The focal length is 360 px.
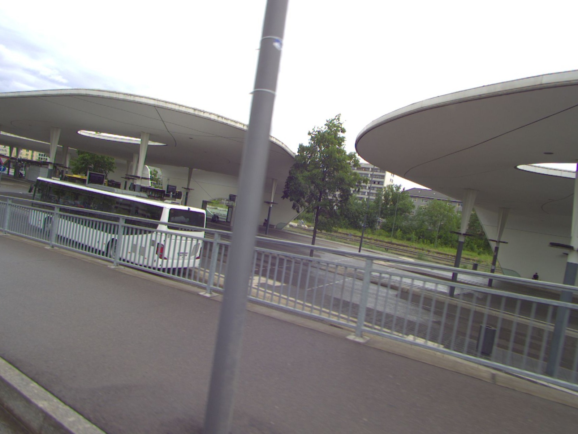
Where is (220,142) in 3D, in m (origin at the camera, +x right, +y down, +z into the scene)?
(-4.14, -4.29, 21.66)

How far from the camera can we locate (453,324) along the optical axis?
16.3 metres

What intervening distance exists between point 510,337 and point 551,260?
89.0 feet

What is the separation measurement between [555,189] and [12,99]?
3156 cm

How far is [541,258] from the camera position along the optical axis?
36805 mm

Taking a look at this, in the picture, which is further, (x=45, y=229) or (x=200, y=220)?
(x=200, y=220)

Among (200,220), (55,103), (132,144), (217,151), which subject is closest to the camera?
(200,220)

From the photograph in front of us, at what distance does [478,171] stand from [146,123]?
57.5ft

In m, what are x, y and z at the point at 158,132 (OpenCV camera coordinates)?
(-7.64, -4.75, 21.10)

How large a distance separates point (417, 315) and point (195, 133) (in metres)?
14.9

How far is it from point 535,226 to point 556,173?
78.0ft

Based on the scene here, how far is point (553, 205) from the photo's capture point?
2286 cm

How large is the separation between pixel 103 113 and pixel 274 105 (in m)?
20.9

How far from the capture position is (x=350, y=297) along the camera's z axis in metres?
18.5

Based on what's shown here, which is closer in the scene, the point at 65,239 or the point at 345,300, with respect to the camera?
the point at 65,239

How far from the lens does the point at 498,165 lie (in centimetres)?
1468

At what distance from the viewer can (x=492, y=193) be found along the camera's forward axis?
870 inches

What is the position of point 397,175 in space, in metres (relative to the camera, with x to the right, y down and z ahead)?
(7.45, -2.76, 24.51)

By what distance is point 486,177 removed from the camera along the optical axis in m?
18.6

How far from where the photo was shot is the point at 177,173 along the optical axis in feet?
217

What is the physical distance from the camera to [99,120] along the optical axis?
21.3 m

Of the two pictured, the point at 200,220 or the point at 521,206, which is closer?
the point at 200,220

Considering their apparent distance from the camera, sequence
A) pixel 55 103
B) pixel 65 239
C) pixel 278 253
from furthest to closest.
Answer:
pixel 55 103 > pixel 65 239 > pixel 278 253
